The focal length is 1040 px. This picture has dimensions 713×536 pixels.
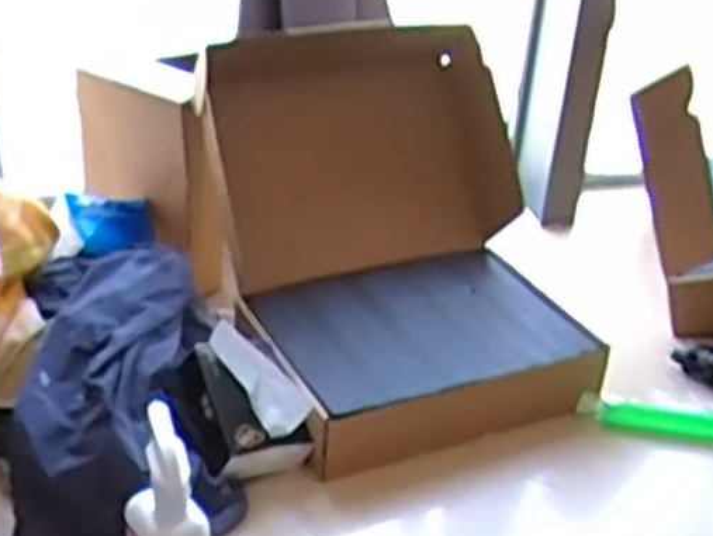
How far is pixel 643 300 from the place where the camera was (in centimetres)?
132.7

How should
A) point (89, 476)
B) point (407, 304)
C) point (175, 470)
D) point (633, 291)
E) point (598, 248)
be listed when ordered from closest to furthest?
point (175, 470) < point (89, 476) < point (407, 304) < point (633, 291) < point (598, 248)

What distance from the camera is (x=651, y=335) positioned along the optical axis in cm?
127.8

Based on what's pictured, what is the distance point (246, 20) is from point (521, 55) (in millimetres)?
488

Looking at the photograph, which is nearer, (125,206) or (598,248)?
(125,206)

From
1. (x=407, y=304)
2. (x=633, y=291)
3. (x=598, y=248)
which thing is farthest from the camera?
(x=598, y=248)

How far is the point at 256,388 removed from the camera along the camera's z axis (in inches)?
40.90

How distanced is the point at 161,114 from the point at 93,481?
0.48 metres

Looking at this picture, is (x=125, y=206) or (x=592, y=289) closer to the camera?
(x=125, y=206)

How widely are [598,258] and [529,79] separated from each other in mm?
324

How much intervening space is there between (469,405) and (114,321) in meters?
0.38

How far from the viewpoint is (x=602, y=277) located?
4.823ft

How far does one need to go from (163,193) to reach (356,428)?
437 millimetres

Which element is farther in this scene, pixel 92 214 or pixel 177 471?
pixel 92 214

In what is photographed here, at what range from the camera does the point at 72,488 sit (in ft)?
3.08

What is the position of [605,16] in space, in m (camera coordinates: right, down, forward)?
(0.349, -0.353, 1.482)

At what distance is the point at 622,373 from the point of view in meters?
1.27

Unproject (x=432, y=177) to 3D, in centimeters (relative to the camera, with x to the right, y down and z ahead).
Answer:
(10.2, -12.1, 141.3)

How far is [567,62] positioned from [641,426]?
0.61m

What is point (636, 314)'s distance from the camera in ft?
4.29

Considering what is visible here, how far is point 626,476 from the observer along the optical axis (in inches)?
48.62

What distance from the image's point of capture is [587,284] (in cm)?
150.8

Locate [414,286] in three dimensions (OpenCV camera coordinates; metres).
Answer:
(0.069, 0.022, 1.246)
